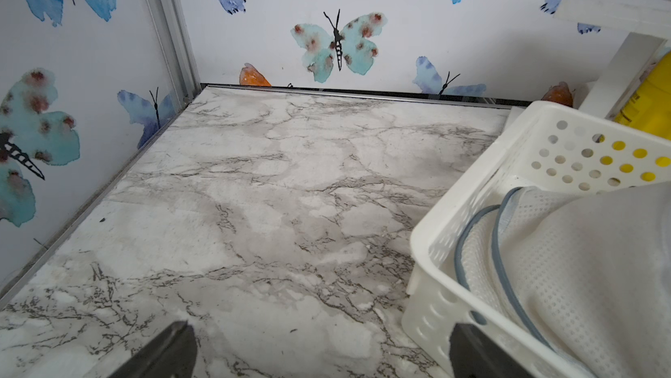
the white basket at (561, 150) distance along gripper axis: 0.175 m.
lateral move to align with the white basket: Right by 0.223 m.
